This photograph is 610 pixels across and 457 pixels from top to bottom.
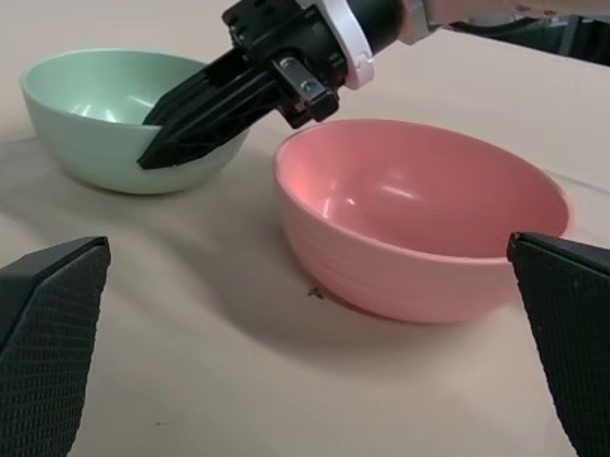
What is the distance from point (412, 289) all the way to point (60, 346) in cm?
18.1

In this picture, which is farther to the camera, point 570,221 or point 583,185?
point 583,185

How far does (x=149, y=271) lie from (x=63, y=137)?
0.273ft

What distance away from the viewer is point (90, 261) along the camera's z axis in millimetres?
92

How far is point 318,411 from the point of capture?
225 mm

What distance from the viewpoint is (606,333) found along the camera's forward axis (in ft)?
0.26

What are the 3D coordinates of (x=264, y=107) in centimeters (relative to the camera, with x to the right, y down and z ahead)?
(-1.9, -5.8, 27.9)

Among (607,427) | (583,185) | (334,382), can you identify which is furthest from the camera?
(583,185)

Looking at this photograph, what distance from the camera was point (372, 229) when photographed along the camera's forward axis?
0.32 metres

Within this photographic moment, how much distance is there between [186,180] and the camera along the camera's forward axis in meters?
0.32

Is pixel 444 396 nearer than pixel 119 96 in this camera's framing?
Yes

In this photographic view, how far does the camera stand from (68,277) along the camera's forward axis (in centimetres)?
8.2

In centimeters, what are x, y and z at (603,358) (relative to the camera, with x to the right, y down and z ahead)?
(3.8, 1.7, 8.0)

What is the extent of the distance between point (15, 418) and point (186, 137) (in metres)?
0.23

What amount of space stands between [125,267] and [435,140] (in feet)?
0.58

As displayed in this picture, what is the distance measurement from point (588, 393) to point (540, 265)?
0.069 feet

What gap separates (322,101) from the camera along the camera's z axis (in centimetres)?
26.8

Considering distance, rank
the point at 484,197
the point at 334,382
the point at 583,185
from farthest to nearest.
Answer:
the point at 583,185
the point at 484,197
the point at 334,382

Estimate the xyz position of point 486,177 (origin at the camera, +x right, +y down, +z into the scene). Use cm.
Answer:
(9.4, -2.7, 31.4)

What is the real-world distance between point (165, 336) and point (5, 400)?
18.8cm

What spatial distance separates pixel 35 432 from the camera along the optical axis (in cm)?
6.9

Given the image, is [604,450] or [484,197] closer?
[604,450]

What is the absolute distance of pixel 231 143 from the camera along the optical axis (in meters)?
0.32
